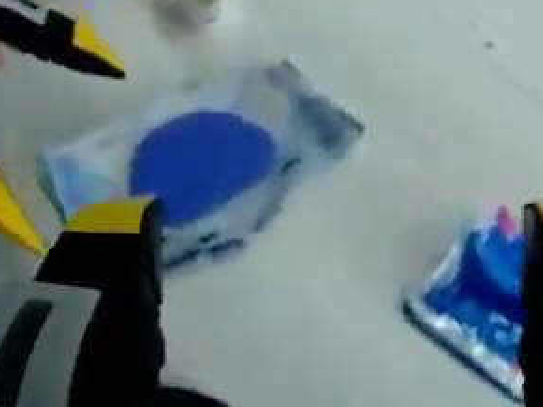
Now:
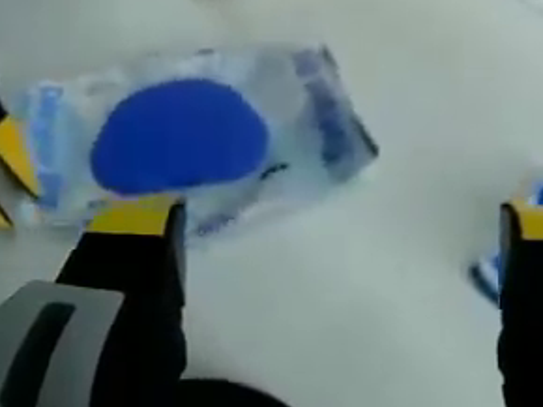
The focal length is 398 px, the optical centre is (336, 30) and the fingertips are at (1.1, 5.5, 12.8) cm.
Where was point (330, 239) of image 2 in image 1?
[284, 267]
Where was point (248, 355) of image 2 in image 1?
[211, 368]
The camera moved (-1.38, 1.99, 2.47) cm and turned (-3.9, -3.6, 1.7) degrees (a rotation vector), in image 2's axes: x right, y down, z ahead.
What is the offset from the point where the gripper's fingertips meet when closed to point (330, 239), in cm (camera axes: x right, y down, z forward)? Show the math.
In image 1: (284, 267)
Lens distortion: too large to triangulate
Estimated depth: about 19.3 cm
Right of the camera: about -0.3 cm
Down from the camera: about 11.2 cm
From the fingertips = (right, down, depth) - fingertips = (-0.3, 11.2, 19.3) - (1.1, 5.5, 12.8) = (-1.4, 5.7, 6.5) cm
If I closed now, would that point be between the fingertips? no
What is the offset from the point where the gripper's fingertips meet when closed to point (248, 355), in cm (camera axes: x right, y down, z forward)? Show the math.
In image 1: (211, 368)
Lens distortion: too large to triangulate
Estimated depth: about 14.0 cm
Right of the camera: about -4.2 cm
Down from the camera: about 15.6 cm
From the fingertips = (right, down, depth) - fingertips = (-4.2, 15.6, 14.0) - (1.1, 5.5, 12.8) = (-5.3, 10.1, 1.2) cm
If I closed now, would that point be between the fingertips? no
